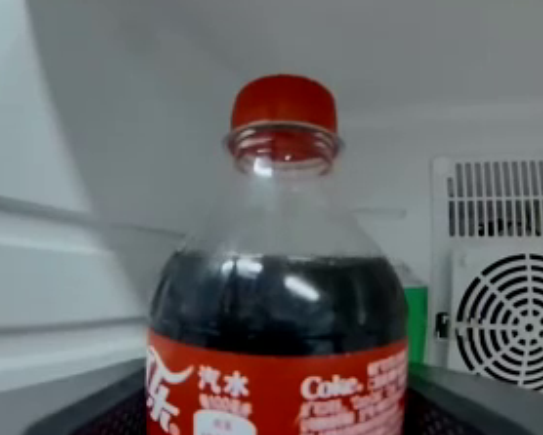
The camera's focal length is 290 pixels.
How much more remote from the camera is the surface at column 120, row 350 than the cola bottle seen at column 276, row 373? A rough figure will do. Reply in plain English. The surface at column 120, row 350 is 2 inches farther back.
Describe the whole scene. A clear plastic Coke bottle with a red cap and a red label printed with Chinese text stands in the foreground, filled with dark liquid up to its shoulder. Behind it are pale, smooth walls, part of a green object, and a white vented panel with a round grille on the right.
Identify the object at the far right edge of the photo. It is a white panel with slotted vents and a round, fan-style grille.
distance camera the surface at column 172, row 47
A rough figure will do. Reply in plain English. Roughly 5 inches.
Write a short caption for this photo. Coke bottle in a pale, vented interior
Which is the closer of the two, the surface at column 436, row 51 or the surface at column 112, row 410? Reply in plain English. It looks like the surface at column 112, row 410 is nearer.
